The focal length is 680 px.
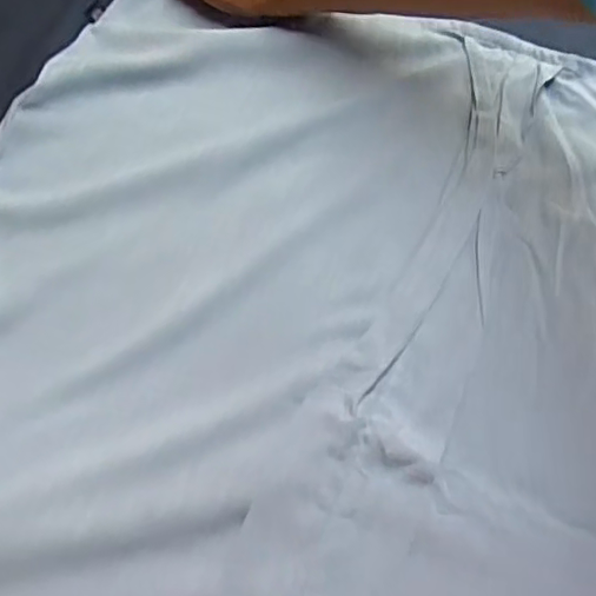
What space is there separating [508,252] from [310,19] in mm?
221

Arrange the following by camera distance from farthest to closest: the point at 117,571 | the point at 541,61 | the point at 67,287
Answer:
the point at 541,61, the point at 67,287, the point at 117,571

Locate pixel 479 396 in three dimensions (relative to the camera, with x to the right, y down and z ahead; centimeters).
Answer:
(10.4, 5.4, 39.1)

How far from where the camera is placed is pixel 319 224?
1.422 feet

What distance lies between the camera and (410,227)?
428mm

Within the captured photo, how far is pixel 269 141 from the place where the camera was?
45.2 cm

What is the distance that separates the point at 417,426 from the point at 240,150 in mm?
211

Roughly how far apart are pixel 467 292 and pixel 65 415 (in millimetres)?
238

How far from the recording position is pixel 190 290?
0.418 m

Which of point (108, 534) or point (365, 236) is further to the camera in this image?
point (365, 236)

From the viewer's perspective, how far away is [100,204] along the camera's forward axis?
1.452ft

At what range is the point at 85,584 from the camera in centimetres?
34.5

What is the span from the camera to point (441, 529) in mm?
360

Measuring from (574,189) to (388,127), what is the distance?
0.427 ft

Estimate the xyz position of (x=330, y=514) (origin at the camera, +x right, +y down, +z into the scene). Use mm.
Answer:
(17, 108, 364)

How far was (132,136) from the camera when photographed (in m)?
0.461

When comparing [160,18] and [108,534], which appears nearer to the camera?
[108,534]

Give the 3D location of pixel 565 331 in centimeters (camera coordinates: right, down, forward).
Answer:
(16.1, 1.9, 40.7)

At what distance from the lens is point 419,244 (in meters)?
0.424

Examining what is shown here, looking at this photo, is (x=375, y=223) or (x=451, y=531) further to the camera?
(x=375, y=223)

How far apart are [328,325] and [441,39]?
242mm

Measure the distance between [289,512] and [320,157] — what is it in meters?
0.220

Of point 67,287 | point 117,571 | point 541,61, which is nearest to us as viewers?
point 117,571
